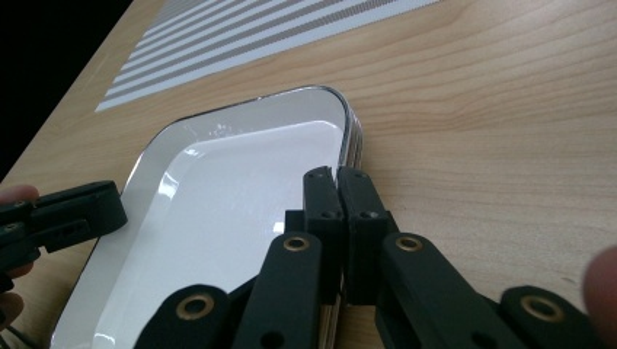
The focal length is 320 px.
Question: Depth-wise, which is further back, the surface at column 224, row 131 or the surface at column 320, row 178?
Answer: the surface at column 224, row 131

Question: am i right that the surface at column 431, row 185 is further from camera than the surface at column 56, row 234
Answer: no

Question: Can you measure the surface at column 383, row 45 to the surface at column 121, row 325? Measure in inches.
Answer: 8.7 inches

Question: What's the range from the camera to the surface at column 143, row 287? Measure in inches.
Answer: 7.2 inches

Question: Q: distance between the surface at column 224, row 131 and the surface at column 143, row 287? Measure in inches.
Answer: 4.1 inches

Question: From this vantage point, how far off is the surface at column 383, row 45? Measure in inches.
Answer: 7.4 inches

Question: Is the surface at column 121, row 325 less than 10 inches from the camera?
Answer: yes

